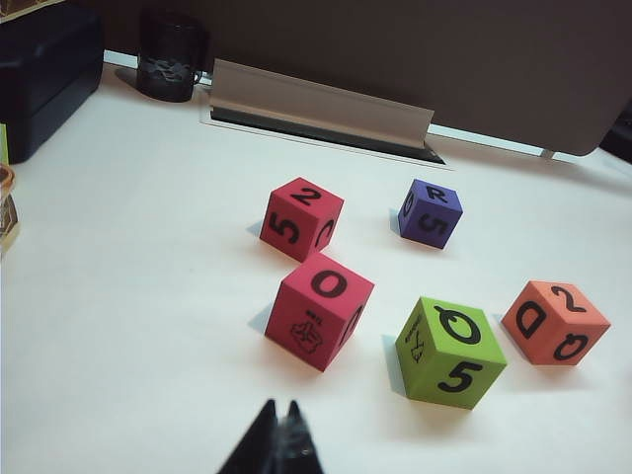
Of the orange block at 554,323 and the lime-green foam cube at 450,355, the manipulator's fingertips sit nearer to the lime-green foam cube.
From the end effector fingertips to the red cube at 303,211 it is 0.29 m.
